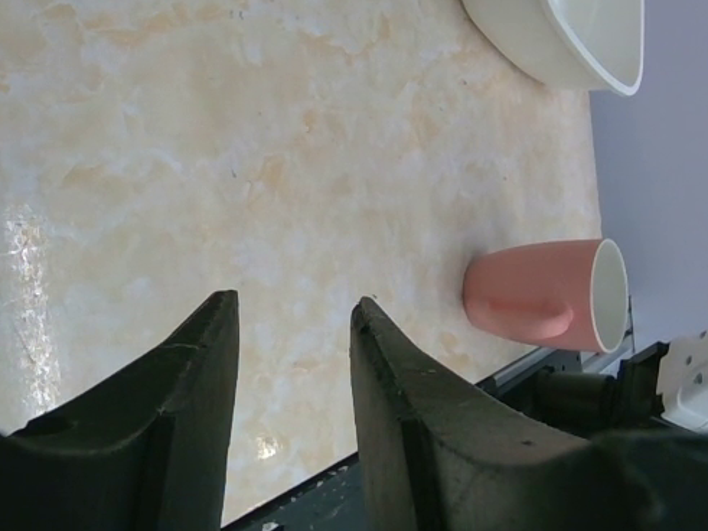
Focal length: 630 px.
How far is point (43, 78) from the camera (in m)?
0.26
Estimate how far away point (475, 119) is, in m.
0.53
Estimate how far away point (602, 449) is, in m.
0.04
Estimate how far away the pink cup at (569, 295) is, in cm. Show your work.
Physical size ≈ 12.3 cm
Endpoints: (463, 295), (627, 295)
Size in pixels = 627 - 463 = 164 px
Distance from the camera = focal length · physical size / size in pixels = 630 · 12.3 / 164 = 47.2 cm
